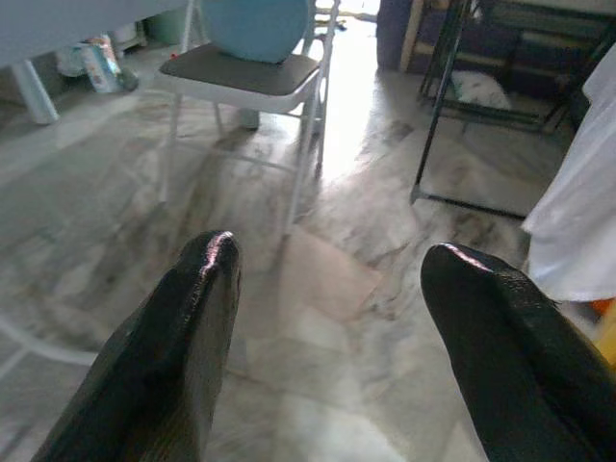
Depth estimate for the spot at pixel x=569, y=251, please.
77.4 centimeters
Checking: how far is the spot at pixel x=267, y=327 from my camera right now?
89.5 centimeters
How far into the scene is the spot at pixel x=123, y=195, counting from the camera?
115.9 centimeters
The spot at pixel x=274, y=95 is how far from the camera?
87.3 centimeters
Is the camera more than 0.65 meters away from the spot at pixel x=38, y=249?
Yes
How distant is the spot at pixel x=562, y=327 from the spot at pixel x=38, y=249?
117.7 centimeters
